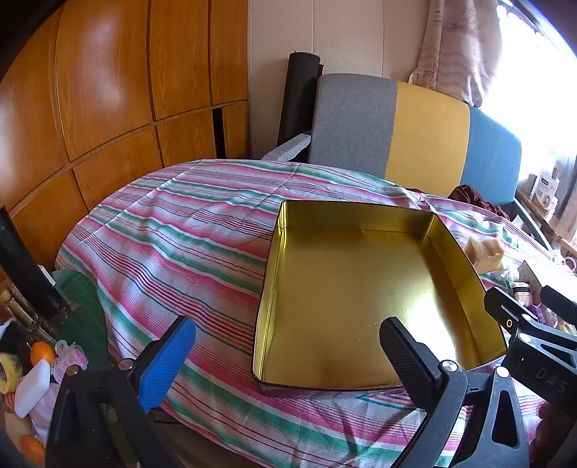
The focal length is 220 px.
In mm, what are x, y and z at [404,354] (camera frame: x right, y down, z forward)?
(52, 45, 79)

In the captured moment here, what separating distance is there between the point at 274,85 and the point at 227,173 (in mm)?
962

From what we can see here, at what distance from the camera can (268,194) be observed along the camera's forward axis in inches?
18.44

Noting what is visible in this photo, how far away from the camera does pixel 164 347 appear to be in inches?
3.04

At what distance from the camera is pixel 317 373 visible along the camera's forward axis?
195 millimetres

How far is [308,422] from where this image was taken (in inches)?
6.11

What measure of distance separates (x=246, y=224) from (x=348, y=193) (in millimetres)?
240

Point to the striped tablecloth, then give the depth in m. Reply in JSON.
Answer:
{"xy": [173, 230], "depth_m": 0.371}

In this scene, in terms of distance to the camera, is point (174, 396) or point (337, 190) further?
point (337, 190)

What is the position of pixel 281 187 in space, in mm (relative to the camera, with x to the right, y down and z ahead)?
(-12, -147, 493)

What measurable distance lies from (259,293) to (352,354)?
13.4 centimetres

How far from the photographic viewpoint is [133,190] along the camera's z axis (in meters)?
0.528

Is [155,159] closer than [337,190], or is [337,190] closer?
[337,190]

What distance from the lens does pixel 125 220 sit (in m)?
0.403

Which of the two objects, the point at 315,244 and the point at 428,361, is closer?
the point at 428,361

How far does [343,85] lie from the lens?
0.796m

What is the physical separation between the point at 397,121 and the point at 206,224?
0.917 metres

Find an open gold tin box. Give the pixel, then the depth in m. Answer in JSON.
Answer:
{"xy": [353, 288], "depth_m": 0.276}

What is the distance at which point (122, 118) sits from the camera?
49.9cm
